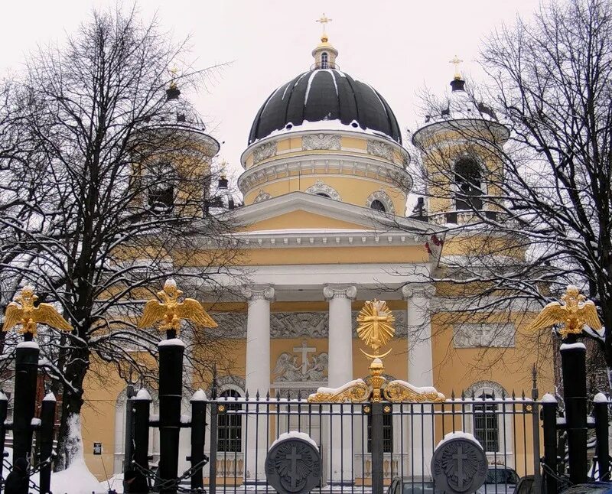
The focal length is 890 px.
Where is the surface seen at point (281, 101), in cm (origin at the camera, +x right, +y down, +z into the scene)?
(-101, -609, 3716)

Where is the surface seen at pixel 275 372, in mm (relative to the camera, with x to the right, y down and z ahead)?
(-1031, 4267, 30344)

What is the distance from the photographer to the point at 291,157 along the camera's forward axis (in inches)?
1390

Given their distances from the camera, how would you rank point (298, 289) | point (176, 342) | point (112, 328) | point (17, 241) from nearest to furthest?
1. point (176, 342)
2. point (17, 241)
3. point (112, 328)
4. point (298, 289)

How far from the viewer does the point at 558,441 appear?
51.0ft

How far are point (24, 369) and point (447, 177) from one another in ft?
33.4

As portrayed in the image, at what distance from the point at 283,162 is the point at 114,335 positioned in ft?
61.2

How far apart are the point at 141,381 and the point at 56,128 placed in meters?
5.74

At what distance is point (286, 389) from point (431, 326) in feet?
17.5

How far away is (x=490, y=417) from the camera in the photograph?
90.9ft

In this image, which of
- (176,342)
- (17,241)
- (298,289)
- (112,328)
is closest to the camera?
(176,342)

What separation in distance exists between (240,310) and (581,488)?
2164cm

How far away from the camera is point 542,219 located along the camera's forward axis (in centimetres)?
1705

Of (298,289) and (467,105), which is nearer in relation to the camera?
(467,105)

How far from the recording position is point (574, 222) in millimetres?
16297

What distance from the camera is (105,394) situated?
30172 millimetres

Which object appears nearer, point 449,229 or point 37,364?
point 37,364

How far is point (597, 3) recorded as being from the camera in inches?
671

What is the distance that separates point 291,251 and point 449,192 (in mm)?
11138

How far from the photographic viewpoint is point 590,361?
827 inches

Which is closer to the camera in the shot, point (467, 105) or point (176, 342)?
point (176, 342)

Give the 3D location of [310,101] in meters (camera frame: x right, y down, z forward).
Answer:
(0.20, -5.96, 36.38)

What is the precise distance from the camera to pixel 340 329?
2694 centimetres
